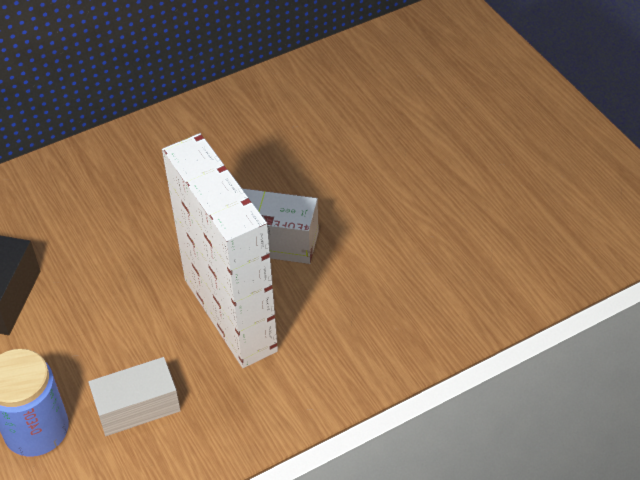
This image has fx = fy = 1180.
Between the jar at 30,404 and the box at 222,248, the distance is 31 centimeters.
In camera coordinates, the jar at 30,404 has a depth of 148 centimeters.
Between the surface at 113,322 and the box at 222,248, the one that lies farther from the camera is the surface at 113,322.
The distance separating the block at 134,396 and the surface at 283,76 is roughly 70 centimeters.
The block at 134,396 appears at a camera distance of 156 centimeters.
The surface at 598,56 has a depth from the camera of 335 centimeters.
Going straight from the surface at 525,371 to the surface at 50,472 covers 67 centimeters.
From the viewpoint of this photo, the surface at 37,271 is 175 centimeters away.
